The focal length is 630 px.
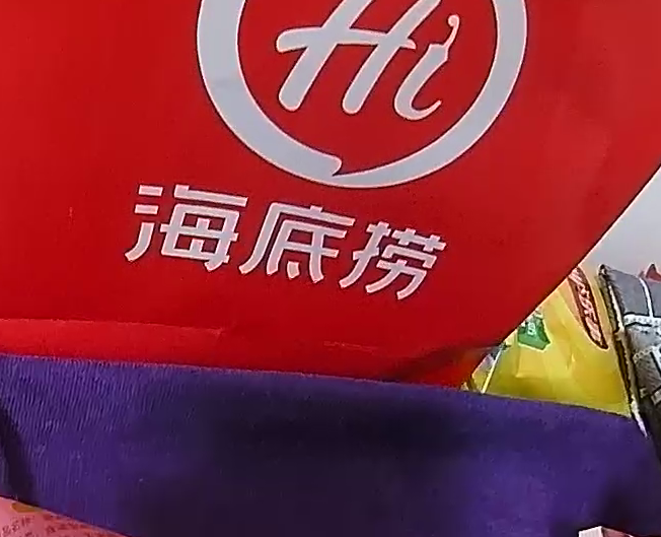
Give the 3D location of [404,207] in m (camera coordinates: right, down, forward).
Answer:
(0.022, -0.018, 0.182)

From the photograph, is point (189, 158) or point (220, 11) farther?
point (189, 158)

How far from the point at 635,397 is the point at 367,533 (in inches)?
8.34

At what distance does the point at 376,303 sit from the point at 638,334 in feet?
0.659

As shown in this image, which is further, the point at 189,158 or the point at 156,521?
the point at 156,521

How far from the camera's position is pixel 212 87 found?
141 mm

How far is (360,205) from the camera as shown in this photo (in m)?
0.178

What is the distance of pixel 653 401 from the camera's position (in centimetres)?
31.3

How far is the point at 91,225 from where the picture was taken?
15.6cm

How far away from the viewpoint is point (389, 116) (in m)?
0.160

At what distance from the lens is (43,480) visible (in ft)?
0.566

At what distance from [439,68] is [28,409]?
0.155 metres

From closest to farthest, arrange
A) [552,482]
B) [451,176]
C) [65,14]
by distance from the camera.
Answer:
[65,14] < [451,176] < [552,482]

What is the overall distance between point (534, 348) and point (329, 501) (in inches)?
5.25

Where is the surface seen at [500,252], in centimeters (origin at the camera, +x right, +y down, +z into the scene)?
(5.7, -0.8, 20.5)

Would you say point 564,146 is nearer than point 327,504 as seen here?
Yes

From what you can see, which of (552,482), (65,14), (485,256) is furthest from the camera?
(552,482)

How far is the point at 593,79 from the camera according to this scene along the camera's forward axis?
6.49 inches

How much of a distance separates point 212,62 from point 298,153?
34 millimetres

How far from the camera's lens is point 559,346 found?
0.305 metres

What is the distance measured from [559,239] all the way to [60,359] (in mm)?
171

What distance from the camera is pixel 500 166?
0.181 meters

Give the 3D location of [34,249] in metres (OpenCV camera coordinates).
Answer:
(-0.077, -0.008, 0.154)
